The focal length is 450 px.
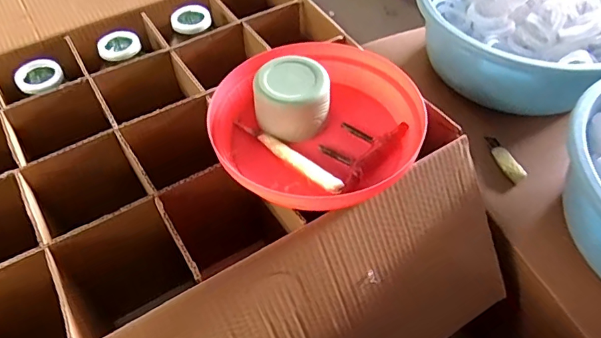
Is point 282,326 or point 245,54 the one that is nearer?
point 282,326

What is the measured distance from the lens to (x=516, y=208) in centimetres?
64.7

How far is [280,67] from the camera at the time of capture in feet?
1.647

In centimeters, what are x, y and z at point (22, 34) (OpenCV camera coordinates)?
(-40.7, -19.7, 66.0)

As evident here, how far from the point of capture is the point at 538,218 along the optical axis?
2.016 feet

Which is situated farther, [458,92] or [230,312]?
[458,92]

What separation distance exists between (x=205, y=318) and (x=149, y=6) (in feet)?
1.664

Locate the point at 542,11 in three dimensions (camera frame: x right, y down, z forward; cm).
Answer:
(41.7, -27.1, 77.7)

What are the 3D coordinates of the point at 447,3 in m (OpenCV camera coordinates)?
(0.250, -0.281, 0.768)

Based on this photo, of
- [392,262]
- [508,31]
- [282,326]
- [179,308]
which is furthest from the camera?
[508,31]

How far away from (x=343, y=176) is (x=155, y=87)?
14.14 inches

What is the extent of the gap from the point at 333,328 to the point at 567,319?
0.981 feet

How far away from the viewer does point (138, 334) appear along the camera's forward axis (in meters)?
0.403

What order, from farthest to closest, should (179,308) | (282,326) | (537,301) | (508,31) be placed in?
1. (508,31)
2. (537,301)
3. (282,326)
4. (179,308)

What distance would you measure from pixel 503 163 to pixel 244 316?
1.543 feet

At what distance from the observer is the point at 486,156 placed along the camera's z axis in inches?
27.77

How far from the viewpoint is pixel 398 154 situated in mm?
495

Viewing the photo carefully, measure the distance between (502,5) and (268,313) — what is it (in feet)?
2.084

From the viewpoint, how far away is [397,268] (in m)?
0.513

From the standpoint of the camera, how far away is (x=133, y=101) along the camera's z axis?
0.689 metres

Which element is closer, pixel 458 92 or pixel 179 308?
pixel 179 308

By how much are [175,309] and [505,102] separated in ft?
1.912

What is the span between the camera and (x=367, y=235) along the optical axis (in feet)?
1.607
